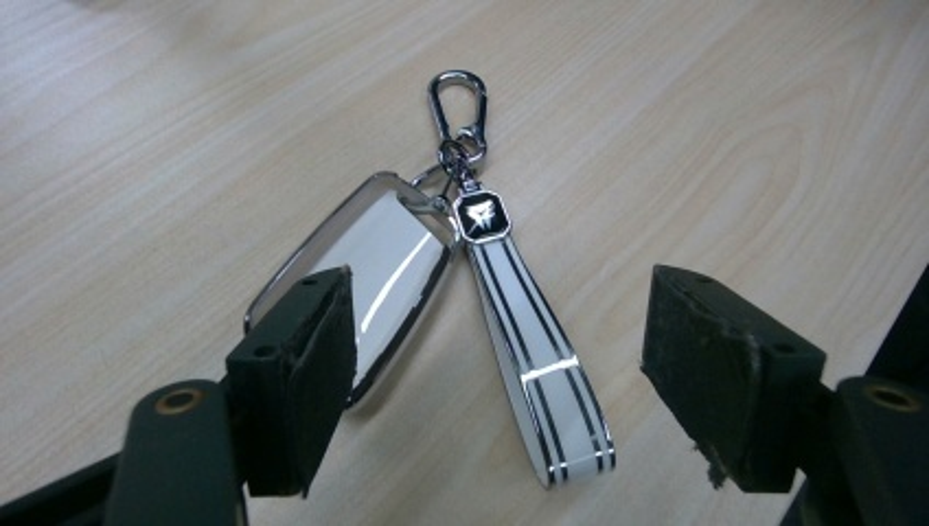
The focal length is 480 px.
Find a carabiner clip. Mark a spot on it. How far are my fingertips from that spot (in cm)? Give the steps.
Where the fingertips would meet: at (505, 294), depth ≈ 11.4 cm
Carabiner clip: at (469, 141), depth ≈ 16.9 cm
Forward = object depth - fingertip depth = 16.9 - 11.4 = 5.5 cm
Right of the fingertips ≈ -0.8 cm
Down from the fingertips ≈ -5.1 cm
Straight-line distance = sqrt(forward^2 + right^2 + down^2) = sqrt(5.5^2 + (-0.8)^2 + (-5.1)^2) = 7.5 cm
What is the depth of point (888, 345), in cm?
15.0
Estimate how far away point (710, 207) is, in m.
0.166
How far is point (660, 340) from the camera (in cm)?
9.3
